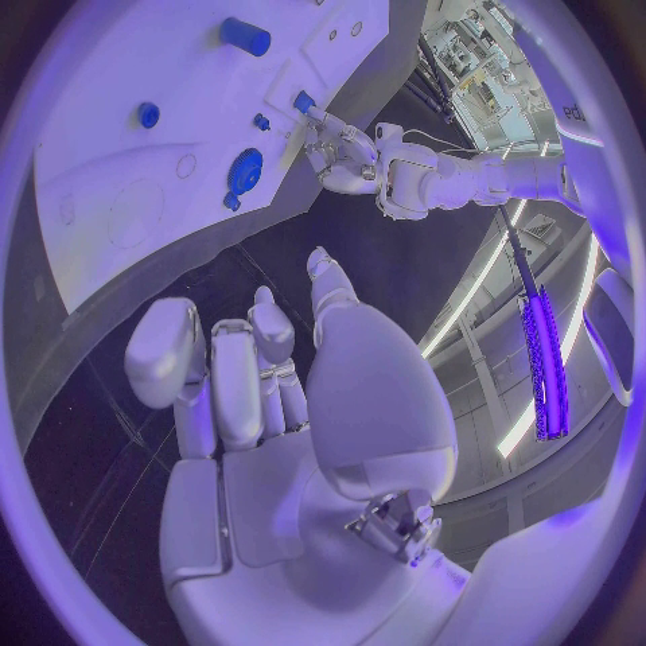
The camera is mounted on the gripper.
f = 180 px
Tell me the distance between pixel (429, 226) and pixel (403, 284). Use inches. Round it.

12 in or so.

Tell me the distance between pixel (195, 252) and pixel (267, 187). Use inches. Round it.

7 in or so.

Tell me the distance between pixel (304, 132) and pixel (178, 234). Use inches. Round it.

10 in or so.

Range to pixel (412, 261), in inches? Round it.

Its depth is about 35 in.

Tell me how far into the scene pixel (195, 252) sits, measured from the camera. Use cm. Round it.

Approximately 26 cm.

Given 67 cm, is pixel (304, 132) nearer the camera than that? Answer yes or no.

Yes

